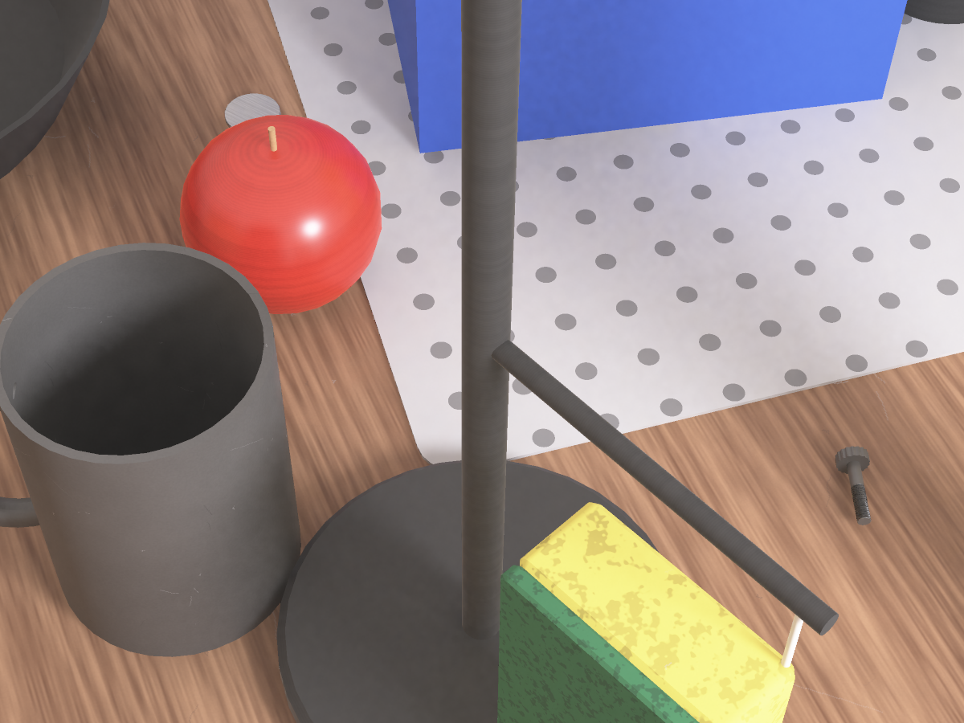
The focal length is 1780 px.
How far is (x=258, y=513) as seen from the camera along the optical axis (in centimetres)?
56.1

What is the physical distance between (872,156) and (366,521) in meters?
0.277

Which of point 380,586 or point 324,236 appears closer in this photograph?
point 380,586

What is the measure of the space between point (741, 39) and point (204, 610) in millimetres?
321

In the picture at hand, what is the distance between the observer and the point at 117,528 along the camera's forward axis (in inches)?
21.05

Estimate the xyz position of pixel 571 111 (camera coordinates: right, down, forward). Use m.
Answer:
(0.037, -0.103, 0.736)

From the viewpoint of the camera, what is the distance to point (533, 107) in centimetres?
73.0

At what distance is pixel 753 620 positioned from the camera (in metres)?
0.607

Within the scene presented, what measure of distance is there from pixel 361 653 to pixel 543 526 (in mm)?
78

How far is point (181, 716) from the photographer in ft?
1.914

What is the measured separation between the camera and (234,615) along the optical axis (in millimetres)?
589

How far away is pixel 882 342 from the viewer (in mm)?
680

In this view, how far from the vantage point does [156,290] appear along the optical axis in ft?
1.878

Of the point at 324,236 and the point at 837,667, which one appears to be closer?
the point at 837,667

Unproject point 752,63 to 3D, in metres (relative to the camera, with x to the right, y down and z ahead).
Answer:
(0.111, -0.122, 0.732)

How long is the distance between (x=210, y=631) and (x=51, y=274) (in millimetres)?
130
